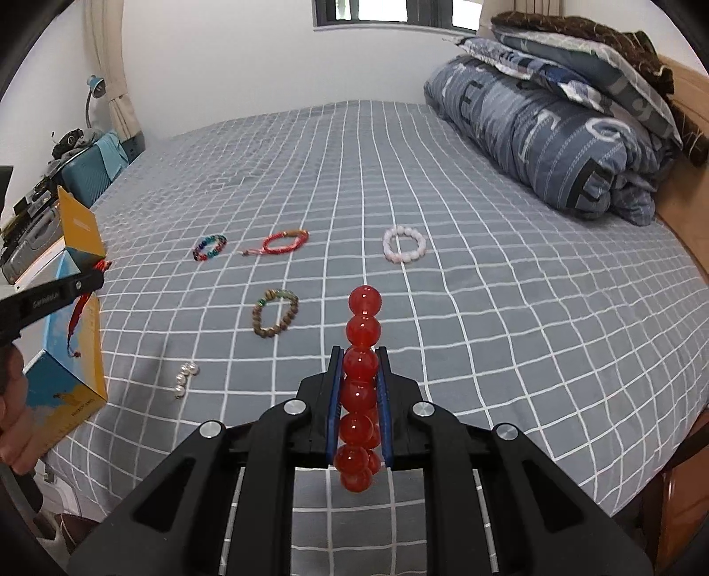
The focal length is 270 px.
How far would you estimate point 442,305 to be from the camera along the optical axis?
0.978 ft

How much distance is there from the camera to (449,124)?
2.761ft

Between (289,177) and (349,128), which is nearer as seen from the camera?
(289,177)

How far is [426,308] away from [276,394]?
0.593 feet

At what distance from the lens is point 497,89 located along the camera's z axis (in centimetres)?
51.5

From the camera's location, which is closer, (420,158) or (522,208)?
(522,208)

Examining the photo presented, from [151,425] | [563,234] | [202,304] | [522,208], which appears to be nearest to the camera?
[151,425]

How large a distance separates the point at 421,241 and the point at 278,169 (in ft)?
1.529

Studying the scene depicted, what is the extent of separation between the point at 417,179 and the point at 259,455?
591mm

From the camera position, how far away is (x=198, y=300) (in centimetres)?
31.0

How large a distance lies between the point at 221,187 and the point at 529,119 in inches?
29.42

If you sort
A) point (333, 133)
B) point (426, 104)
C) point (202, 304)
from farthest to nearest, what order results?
point (426, 104) > point (333, 133) > point (202, 304)

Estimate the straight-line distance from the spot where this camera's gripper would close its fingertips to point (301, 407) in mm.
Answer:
59

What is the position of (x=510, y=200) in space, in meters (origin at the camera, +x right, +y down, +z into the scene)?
(0.309, -0.183, 0.487)

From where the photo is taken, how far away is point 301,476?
6.91 inches

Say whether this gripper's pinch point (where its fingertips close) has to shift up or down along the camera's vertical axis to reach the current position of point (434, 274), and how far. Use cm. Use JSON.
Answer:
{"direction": "up", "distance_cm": 5.5}

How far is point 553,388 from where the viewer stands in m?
0.211

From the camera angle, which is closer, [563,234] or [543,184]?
[563,234]

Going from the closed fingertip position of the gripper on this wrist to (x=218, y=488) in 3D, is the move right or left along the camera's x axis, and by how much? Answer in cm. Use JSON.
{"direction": "left", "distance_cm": 3.6}

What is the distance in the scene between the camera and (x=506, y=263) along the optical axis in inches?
13.21

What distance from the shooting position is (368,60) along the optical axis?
2.729 feet

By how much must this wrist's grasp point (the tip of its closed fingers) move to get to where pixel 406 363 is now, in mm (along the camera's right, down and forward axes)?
(41, 34, 122)

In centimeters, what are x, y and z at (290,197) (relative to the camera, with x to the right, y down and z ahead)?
(-14.1, -18.3, 51.2)

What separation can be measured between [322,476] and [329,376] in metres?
0.145

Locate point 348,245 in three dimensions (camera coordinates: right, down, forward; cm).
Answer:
(-1.8, -6.1, 37.9)

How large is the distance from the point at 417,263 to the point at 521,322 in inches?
5.97

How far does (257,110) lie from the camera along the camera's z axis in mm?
956
